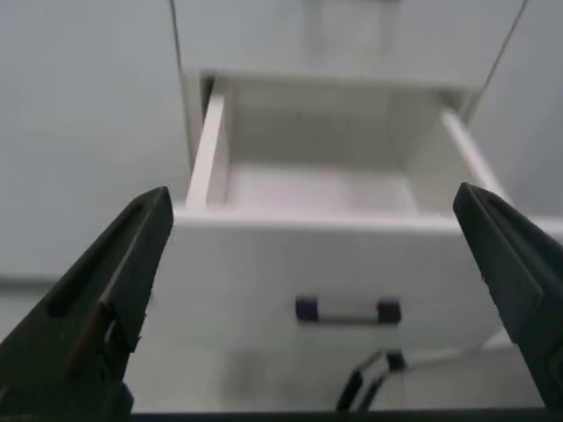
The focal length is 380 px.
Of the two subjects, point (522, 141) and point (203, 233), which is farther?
point (522, 141)

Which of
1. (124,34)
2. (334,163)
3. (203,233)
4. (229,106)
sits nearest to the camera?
(203,233)

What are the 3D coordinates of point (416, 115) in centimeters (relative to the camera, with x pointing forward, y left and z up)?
(59.0, -20.7, 14.7)

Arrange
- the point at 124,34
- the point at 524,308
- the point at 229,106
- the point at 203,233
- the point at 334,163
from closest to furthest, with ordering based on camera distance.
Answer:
1. the point at 524,308
2. the point at 203,233
3. the point at 124,34
4. the point at 229,106
5. the point at 334,163

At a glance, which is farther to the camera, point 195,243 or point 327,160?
point 327,160

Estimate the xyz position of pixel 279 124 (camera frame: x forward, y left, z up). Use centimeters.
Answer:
(70.5, 0.5, 15.8)

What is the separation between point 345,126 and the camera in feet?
2.360

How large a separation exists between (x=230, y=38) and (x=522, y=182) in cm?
49.6

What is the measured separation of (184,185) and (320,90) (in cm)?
30.3

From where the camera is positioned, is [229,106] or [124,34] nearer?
[124,34]

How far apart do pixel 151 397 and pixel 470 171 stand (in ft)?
2.152

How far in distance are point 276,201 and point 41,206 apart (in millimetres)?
374

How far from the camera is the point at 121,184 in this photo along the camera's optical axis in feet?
1.912

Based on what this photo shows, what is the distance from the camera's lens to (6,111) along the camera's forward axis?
49.0cm

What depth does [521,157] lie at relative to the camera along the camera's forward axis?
22.46 inches

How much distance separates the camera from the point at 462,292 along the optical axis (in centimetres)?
37.0

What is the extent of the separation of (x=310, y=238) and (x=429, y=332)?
21.6 centimetres

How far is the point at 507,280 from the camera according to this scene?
10.0cm

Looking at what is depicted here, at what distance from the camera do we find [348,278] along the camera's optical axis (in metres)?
0.348

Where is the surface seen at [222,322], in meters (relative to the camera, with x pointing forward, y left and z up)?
(0.394, 0.062, -0.114)

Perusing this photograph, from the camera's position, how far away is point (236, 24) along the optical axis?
0.424 meters

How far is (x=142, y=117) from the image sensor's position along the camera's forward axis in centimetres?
50.4

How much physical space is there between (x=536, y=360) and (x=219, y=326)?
1.129ft
